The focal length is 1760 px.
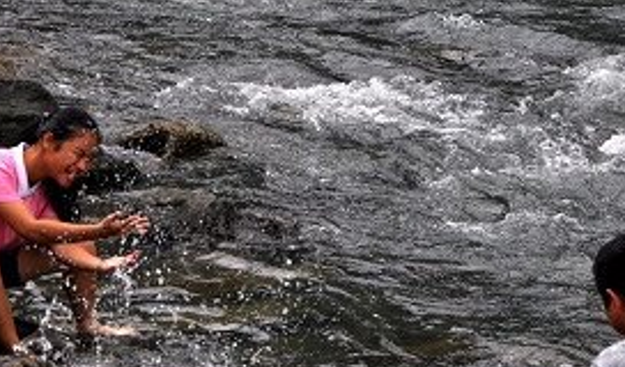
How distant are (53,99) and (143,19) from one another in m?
4.43

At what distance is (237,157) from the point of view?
1427 centimetres

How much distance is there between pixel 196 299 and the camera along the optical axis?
11.2 meters

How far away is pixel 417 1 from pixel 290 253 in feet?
26.1

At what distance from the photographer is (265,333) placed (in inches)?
418

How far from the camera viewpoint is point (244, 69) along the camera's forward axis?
16.8m

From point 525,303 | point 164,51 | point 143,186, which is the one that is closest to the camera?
point 525,303

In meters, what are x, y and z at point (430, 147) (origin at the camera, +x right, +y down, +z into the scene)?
(0.98, -0.30, 14.56)

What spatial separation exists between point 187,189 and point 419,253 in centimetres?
201

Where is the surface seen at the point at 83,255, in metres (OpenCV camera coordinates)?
(-1.26, 0.40, 9.78)

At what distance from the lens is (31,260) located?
32.1 ft

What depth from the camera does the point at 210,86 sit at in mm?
16355

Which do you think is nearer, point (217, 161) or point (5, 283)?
point (5, 283)

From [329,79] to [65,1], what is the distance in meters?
4.38

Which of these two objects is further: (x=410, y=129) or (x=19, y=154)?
(x=410, y=129)

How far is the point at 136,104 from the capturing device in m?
15.7

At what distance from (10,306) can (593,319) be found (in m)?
3.63

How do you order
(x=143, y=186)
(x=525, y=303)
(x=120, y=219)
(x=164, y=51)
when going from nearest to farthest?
(x=120, y=219) → (x=525, y=303) → (x=143, y=186) → (x=164, y=51)

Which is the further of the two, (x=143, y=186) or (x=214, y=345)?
(x=143, y=186)

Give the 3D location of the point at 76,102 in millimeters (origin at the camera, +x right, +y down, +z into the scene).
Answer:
(-2063, -713, 15649)

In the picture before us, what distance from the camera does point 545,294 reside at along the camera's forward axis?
37.8 feet

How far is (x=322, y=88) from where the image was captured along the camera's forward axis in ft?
53.0

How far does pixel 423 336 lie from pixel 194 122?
4802 millimetres
